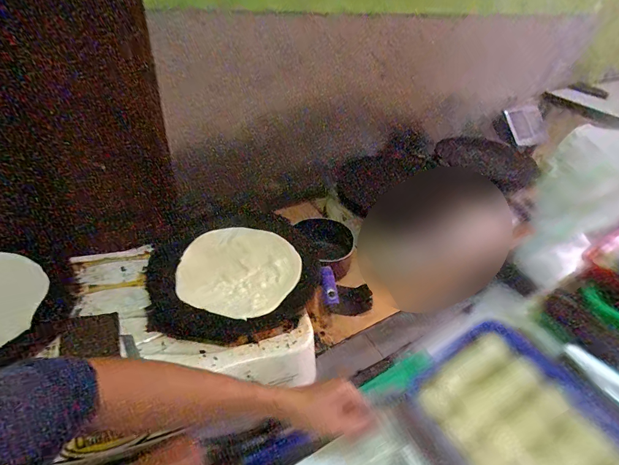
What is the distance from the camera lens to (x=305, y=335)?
2.086 ft

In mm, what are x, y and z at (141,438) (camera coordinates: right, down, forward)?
(-192, 236, 408)

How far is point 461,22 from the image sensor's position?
1.064 m

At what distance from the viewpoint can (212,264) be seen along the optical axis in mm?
707

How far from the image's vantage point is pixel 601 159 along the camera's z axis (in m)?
1.369

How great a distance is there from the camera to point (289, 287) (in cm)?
67.9

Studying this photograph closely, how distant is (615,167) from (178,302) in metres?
1.610

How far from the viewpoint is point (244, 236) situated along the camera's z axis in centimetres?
77.3

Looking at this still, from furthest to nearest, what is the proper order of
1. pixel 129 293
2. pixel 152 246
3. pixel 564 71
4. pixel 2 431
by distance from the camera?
pixel 564 71 → pixel 152 246 → pixel 129 293 → pixel 2 431

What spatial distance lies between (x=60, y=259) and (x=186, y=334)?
0.316 metres

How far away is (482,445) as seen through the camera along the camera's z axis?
0.614 m

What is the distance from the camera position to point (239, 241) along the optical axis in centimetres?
76.0

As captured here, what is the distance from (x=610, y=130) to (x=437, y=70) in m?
0.728

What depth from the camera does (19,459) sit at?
34.9 cm

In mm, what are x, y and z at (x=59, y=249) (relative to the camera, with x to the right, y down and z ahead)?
(-484, 33, 692)

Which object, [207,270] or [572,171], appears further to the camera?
[572,171]

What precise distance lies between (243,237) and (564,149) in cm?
136.5

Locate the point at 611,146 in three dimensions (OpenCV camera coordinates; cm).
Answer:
(113.1, -32.3, 133.6)

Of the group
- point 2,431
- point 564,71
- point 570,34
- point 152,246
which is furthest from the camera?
point 564,71

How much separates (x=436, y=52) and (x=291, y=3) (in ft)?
2.684

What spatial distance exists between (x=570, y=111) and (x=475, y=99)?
15.25 inches

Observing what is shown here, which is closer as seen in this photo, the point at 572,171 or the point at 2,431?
the point at 2,431
